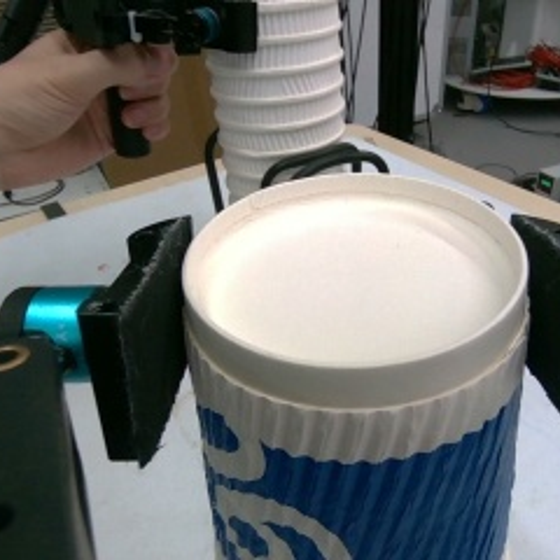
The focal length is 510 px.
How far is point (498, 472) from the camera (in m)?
0.09
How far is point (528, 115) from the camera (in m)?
2.68
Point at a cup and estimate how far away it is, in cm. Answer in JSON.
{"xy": [355, 320], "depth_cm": 8.2}
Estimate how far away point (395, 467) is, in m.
0.07
